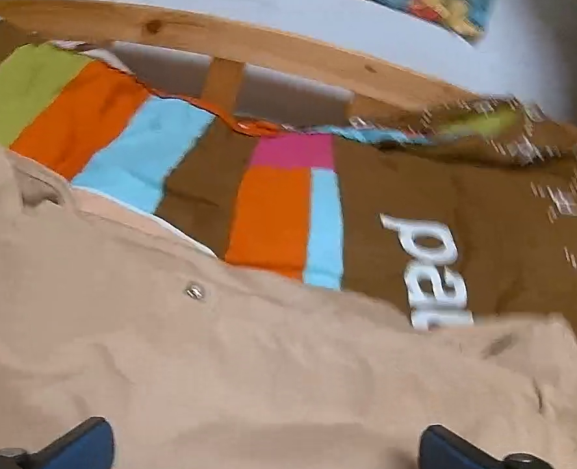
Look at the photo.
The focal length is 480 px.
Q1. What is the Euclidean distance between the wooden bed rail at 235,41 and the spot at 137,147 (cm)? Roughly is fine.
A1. Roughly 21 cm

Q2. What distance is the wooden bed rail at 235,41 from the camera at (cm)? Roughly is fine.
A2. Roughly 59 cm

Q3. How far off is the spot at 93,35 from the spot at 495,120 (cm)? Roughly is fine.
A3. Roughly 52 cm

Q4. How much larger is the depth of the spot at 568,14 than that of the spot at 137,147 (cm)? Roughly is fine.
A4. Roughly 14 cm

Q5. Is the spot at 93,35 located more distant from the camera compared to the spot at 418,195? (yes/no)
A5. Yes

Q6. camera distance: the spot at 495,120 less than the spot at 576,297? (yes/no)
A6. No

